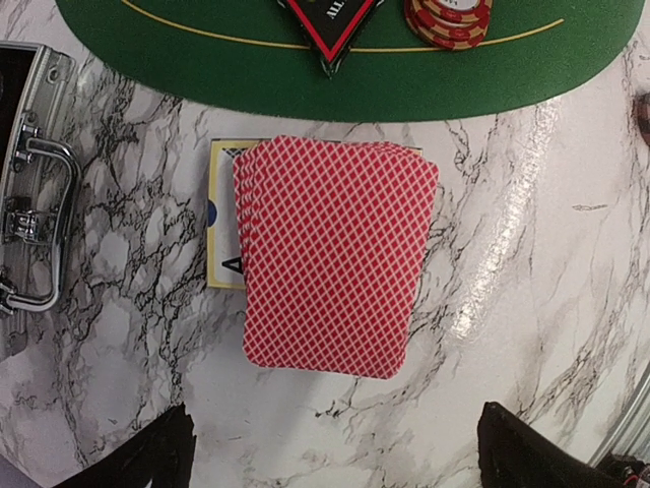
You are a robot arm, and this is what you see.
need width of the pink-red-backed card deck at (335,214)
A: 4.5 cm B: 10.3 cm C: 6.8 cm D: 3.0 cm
C
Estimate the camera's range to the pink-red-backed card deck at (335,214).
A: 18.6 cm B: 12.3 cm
B
